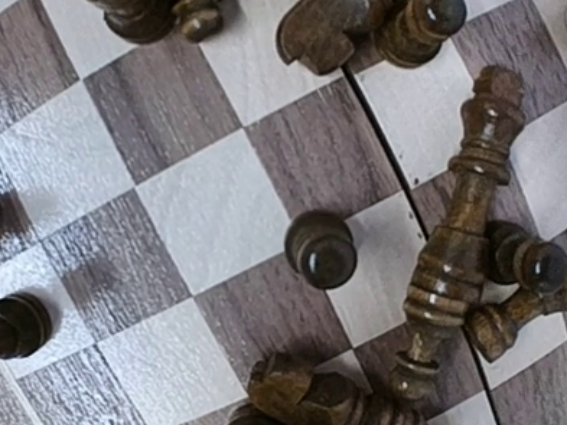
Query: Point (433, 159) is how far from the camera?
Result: The camera is 11.7 centimeters from point (433, 159).
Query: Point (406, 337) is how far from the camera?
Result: The camera is 12.1 centimeters from point (406, 337).
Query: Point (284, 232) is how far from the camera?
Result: The camera is 11.7 centimeters from point (284, 232).
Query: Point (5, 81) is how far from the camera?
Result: The camera is 11.1 centimeters from point (5, 81).
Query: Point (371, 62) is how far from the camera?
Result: The camera is 11.5 centimeters from point (371, 62).
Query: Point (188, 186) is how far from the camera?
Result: The camera is 11.6 centimeters from point (188, 186).
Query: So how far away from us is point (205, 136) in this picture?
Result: Estimated at 11.5 centimeters.
